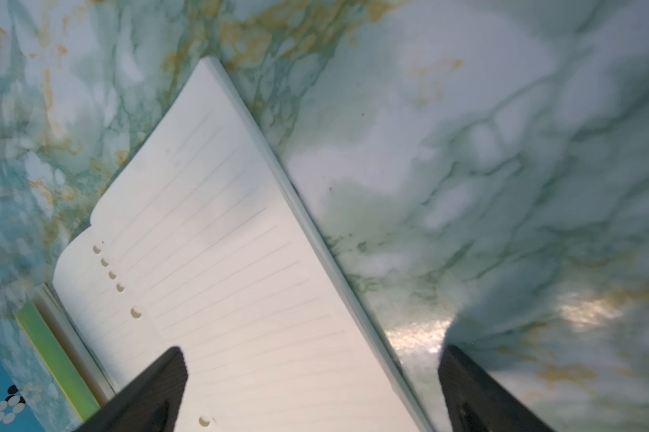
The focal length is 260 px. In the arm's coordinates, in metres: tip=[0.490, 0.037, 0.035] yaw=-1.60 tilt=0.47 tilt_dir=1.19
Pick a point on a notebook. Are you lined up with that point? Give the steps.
Notebook: at (200, 266)
Going straight down, the gripper lands at: (325, 322)
Offset right in the image ≈ -0.070 m
Offset up in the image ≈ 0.008 m
Image right, in the arm's axes = (cos(yaw), sin(yaw)) = (cos(-1.60), sin(-1.60)) = (-0.029, -1.000)
Image up, in the arm's axes = (-sin(yaw), cos(yaw)) = (1.000, -0.029)
Move = offset right × image right + offset up × image up = -0.070 × (-0.029, -1.000) + 0.008 × (1.000, -0.029) = (0.010, 0.070) m
Goal = tip + move = (0.490, 0.037) + (0.010, 0.070) = (0.500, 0.107) m
Distance to move = √(0.010² + 0.070²) = 0.071 m
Lined up (within 0.02 m)? 0.071 ≥ 0.02, so no
